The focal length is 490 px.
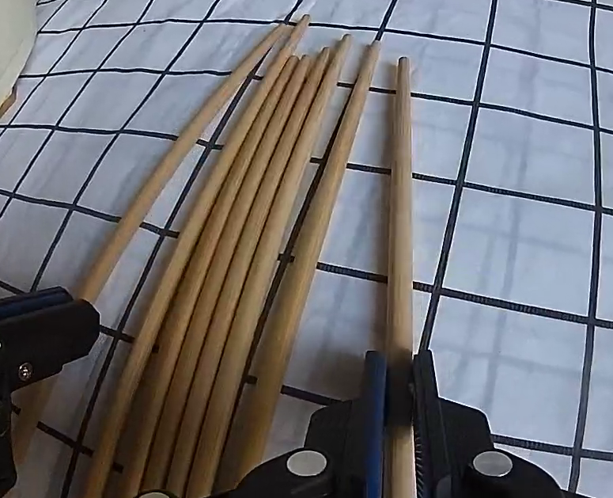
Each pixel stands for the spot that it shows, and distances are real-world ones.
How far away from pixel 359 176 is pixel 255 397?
3.10 inches

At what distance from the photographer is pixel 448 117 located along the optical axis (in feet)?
0.550

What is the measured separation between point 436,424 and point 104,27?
0.906ft

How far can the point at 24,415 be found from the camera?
0.459 ft

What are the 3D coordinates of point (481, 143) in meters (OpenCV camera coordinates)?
(0.060, -0.037, 0.159)

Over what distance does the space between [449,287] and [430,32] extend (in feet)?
0.397

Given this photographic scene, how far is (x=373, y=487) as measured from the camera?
0.231ft

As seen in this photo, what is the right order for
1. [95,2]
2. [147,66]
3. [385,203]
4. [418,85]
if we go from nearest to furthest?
[385,203], [418,85], [147,66], [95,2]

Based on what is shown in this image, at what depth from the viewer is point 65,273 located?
0.165 metres

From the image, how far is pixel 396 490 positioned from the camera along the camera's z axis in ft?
0.357

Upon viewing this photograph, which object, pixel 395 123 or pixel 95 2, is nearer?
pixel 395 123

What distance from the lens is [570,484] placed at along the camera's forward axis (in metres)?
0.101

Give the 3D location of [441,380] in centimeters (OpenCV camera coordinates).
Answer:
(3.5, 3.5, 12.3)

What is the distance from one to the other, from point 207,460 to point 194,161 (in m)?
0.106

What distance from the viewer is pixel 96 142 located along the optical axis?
19.7 cm

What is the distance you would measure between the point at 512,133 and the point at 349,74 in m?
0.069

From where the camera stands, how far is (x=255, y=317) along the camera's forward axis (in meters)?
0.141

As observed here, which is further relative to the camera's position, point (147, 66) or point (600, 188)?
point (147, 66)

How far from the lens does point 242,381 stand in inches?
5.24

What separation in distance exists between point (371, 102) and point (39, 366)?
14.5 centimetres

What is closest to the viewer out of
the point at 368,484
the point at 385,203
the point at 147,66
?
the point at 368,484

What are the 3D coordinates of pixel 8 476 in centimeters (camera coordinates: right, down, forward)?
(-6.3, 4.5, 7.8)

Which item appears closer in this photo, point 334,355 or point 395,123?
point 334,355
